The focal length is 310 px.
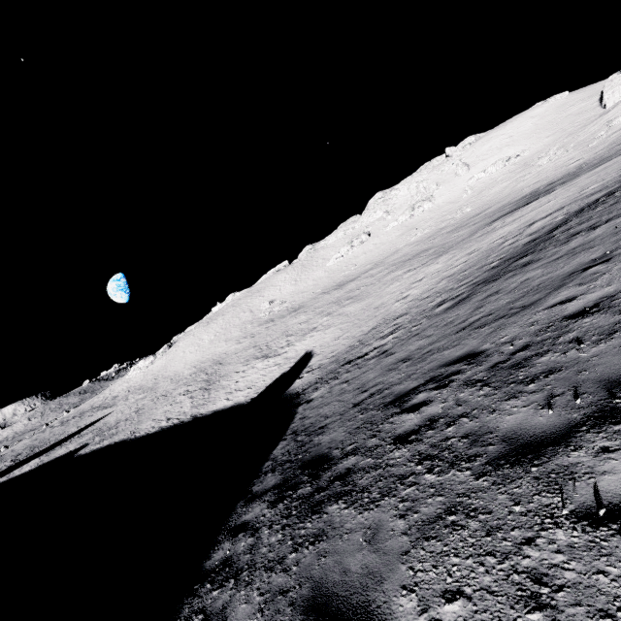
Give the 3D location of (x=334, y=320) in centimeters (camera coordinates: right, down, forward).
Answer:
(295, 126, 3847)

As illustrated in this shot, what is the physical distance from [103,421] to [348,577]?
217 feet

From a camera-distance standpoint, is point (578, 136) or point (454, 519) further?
point (578, 136)

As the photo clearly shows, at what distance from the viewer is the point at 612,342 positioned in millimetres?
4426

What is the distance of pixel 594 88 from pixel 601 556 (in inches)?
3570

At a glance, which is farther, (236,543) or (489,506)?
(236,543)

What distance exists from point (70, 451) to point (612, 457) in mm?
59130

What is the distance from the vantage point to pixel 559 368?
15.1ft

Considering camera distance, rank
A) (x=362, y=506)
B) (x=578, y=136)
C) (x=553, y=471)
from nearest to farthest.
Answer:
(x=553, y=471) < (x=362, y=506) < (x=578, y=136)

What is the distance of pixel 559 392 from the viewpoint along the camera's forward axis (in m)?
4.06

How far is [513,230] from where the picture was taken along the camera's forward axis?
21.8 m

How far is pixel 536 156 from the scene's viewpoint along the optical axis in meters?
52.7

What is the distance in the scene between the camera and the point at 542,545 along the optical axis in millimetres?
2443

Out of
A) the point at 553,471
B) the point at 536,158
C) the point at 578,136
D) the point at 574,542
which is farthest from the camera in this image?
the point at 536,158

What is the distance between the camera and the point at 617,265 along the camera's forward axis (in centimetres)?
688

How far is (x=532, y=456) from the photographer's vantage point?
10.9 ft

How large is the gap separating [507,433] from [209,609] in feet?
14.9

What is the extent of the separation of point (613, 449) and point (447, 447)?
1.89 metres

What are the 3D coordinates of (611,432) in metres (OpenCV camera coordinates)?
(2.93, 1.18, 3.02)

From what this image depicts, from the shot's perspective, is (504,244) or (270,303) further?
(270,303)

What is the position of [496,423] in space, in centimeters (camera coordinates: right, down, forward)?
(254, 155, 425)

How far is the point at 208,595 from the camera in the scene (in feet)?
14.6

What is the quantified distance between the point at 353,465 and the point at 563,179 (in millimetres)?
42736
